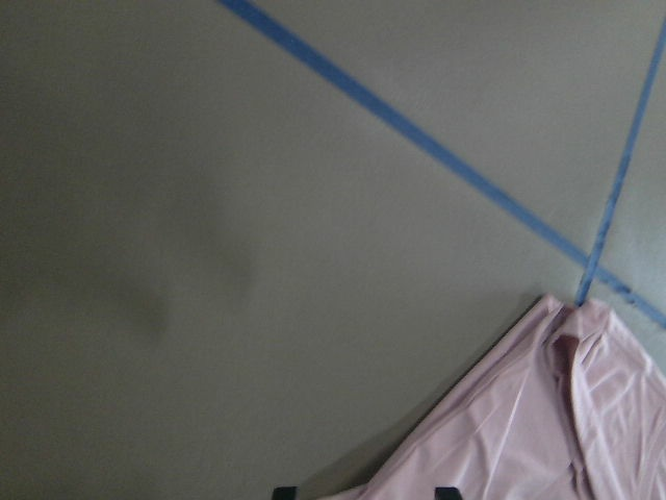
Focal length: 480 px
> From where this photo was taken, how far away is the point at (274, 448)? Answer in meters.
0.238
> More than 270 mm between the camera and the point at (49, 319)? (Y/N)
N
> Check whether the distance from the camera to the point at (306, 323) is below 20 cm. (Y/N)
N
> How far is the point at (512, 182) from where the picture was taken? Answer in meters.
0.315
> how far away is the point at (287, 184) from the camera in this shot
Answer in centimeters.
23.9
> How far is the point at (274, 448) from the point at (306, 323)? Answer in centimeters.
6.3
